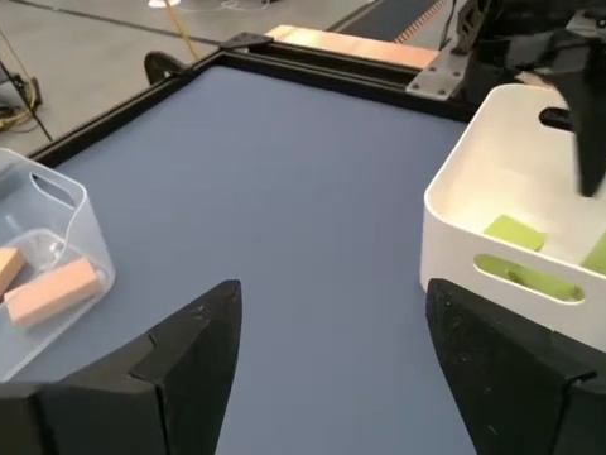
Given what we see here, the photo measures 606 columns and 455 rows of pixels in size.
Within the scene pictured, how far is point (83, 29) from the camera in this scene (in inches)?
123.59

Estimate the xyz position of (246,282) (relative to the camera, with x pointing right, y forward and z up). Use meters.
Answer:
(-0.043, 0.308, -0.041)

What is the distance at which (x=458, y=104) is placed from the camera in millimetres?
445

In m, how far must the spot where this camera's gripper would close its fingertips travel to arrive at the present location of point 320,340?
0.17

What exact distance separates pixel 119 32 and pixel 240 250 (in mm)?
3393

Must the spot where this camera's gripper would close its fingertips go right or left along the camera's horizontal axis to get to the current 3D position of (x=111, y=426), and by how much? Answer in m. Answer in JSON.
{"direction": "left", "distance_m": 0.030}

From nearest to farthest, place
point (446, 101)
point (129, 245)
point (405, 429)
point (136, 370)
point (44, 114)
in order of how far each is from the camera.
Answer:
point (136, 370) → point (405, 429) → point (129, 245) → point (446, 101) → point (44, 114)

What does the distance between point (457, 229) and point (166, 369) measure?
203 millimetres

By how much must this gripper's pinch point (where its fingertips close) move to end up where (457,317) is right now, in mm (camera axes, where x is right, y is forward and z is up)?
(25, -21, 1)

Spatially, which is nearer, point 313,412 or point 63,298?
point 313,412

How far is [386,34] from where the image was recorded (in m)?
2.75

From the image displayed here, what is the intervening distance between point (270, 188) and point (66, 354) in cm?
21.3

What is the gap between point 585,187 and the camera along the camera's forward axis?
9.75 inches

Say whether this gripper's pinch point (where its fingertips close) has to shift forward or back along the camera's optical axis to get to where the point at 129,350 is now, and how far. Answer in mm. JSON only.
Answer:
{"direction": "back", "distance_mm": 43}

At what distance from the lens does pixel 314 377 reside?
252 millimetres

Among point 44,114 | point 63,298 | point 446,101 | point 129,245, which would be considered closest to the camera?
point 63,298

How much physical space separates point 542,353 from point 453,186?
288mm

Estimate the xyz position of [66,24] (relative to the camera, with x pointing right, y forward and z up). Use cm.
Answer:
(-191.1, 324.5, 163.4)

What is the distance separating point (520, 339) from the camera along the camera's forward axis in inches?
2.81

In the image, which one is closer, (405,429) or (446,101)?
(405,429)

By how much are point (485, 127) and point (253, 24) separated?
10.102ft

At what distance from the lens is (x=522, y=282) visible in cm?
24.4

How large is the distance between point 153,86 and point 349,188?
0.31 metres

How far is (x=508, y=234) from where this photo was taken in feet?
0.82

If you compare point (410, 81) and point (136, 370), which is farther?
point (410, 81)

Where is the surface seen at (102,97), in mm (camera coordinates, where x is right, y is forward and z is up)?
(-1160, 2339, 749)

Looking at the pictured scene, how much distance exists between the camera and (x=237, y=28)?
3.01 metres
